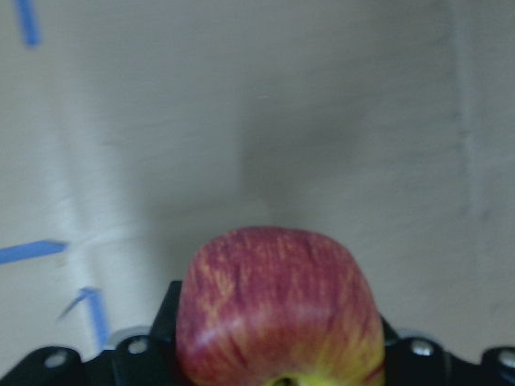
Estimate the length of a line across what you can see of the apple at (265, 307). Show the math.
True span ≈ 5.1 cm
Endpoints: (179, 307), (375, 307)
Span in pixels = 375 - 179 = 196 px
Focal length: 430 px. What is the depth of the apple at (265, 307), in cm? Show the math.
Depth = focal length · true span / span in pixels = 430 · 5.1 / 196 = 11.2 cm
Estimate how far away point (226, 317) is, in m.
0.10
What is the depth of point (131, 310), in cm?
28.8
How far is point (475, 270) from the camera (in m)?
0.27
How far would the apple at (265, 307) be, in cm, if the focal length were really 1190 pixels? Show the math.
Depth = focal length · true span / span in pixels = 1190 · 5.1 / 196 = 31.0 cm
